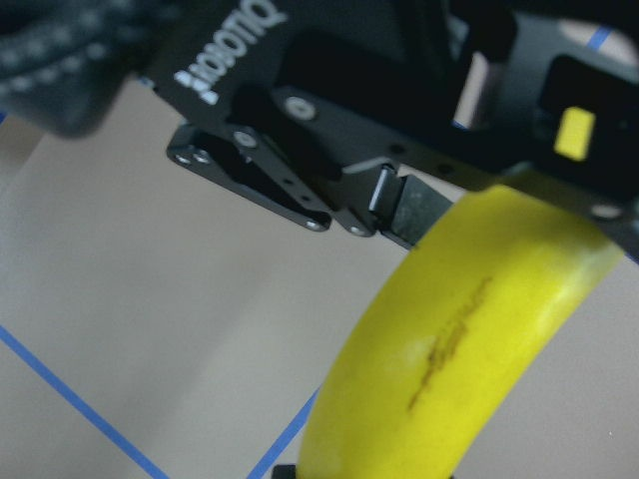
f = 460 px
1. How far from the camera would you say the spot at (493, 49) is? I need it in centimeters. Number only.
7.6
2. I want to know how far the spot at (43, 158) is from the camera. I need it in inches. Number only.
17.0
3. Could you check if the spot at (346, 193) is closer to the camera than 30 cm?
yes
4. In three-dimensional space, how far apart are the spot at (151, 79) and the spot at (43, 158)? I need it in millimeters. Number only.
412
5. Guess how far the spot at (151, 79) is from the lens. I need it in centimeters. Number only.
9.2
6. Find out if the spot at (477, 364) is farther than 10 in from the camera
no
